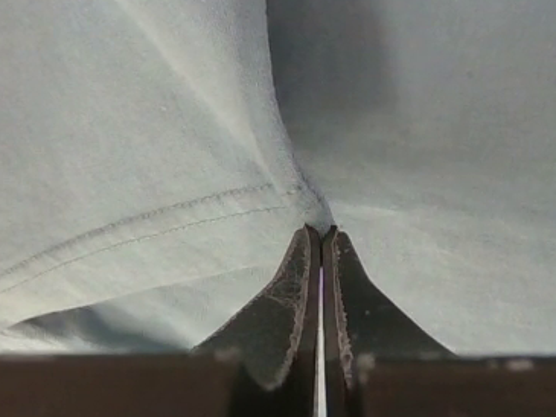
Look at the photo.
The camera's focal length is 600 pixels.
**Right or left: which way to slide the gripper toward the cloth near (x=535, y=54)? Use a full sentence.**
The side of the gripper that the cloth near (x=535, y=54) is on is the right.

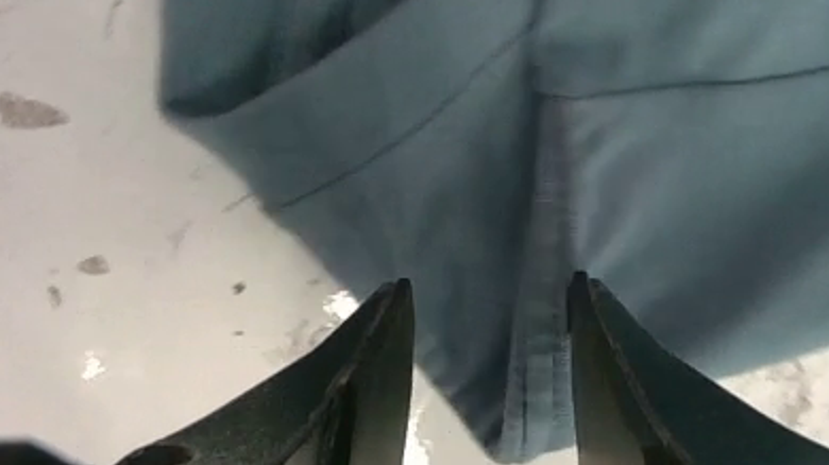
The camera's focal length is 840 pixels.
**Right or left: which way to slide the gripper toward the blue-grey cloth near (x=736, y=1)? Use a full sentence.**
The side of the gripper that the blue-grey cloth near (x=736, y=1) is on is the right.

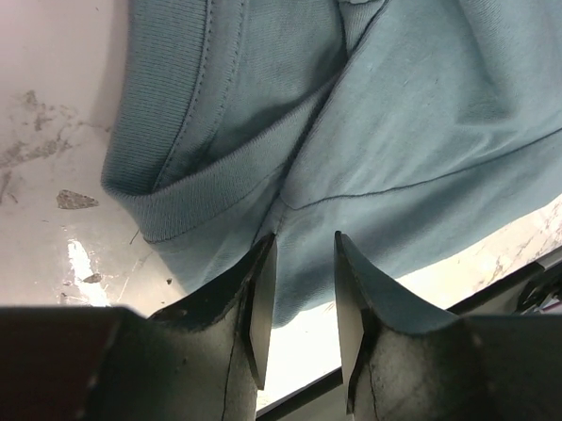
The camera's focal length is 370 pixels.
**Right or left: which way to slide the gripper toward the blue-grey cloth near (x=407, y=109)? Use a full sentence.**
The side of the gripper that the blue-grey cloth near (x=407, y=109) is on is the right.

